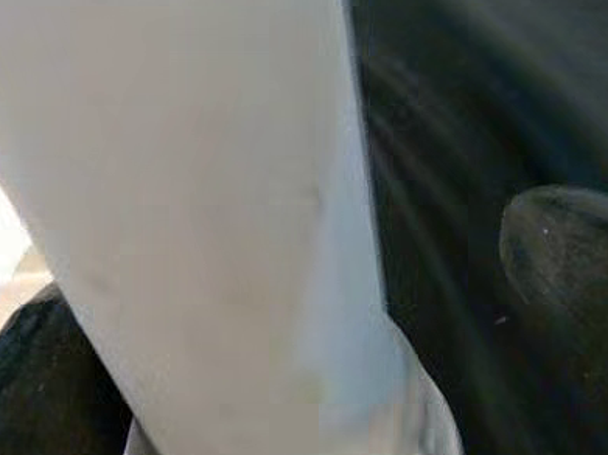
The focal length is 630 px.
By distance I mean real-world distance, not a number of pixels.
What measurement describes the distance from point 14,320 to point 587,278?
0.226 feet

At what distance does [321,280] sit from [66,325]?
0.102 ft

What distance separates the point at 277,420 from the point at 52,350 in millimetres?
25

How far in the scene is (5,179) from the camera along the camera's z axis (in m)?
0.06

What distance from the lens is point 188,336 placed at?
0.06 metres

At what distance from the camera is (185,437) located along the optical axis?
0.07 m

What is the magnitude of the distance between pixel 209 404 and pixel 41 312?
0.074 feet

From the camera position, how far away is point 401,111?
314 millimetres

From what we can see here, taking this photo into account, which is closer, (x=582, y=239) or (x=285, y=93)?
(x=285, y=93)

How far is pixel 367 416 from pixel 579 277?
32 millimetres

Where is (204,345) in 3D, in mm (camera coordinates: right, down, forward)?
(-10, 11, 62)

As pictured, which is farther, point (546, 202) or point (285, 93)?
point (546, 202)

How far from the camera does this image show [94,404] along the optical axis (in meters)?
0.07

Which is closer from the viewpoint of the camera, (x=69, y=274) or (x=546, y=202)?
(x=69, y=274)

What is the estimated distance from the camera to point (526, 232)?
94 mm

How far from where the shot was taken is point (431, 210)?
0.25 metres

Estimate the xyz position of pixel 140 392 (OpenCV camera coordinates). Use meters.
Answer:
(-0.018, 0.018, 0.070)

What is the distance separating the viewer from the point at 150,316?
0.06m

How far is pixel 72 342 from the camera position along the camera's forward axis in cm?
7.0

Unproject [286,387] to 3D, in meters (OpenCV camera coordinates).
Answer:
(-0.002, 0.016, 0.065)
